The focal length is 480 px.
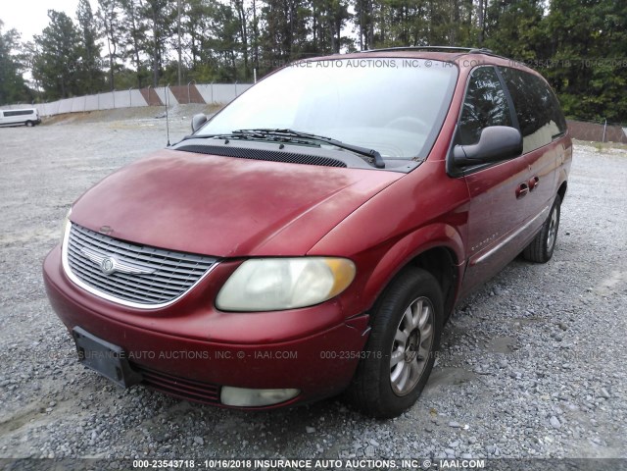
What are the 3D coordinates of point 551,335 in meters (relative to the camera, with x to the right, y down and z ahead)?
(1.61, 0.67, 3.26)

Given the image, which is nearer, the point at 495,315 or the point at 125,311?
the point at 125,311

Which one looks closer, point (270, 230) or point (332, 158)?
point (270, 230)

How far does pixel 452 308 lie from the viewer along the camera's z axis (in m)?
2.73

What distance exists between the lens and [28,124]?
132ft

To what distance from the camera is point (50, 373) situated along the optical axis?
273cm

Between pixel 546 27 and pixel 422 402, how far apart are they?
113ft

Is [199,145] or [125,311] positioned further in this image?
[199,145]

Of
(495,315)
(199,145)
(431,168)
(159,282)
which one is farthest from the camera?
(495,315)

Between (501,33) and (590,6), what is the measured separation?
5610mm

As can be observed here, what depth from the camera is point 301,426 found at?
7.44 feet

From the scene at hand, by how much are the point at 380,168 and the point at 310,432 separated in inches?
51.0

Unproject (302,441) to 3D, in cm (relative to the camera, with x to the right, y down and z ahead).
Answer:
(-5, 93, 218)

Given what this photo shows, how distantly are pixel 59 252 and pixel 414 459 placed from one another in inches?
78.6

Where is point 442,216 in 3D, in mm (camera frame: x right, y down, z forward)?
(633, -94, 2361)

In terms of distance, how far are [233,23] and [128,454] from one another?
63.0 metres

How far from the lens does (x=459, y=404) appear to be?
2.49m

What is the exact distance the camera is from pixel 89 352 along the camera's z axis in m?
2.09

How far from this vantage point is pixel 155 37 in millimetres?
62531

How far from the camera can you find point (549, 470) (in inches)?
81.1

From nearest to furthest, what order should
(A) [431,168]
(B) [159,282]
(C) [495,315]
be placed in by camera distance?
1. (B) [159,282]
2. (A) [431,168]
3. (C) [495,315]

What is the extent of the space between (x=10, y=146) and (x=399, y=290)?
18.8 metres

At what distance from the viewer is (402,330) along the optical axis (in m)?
2.22
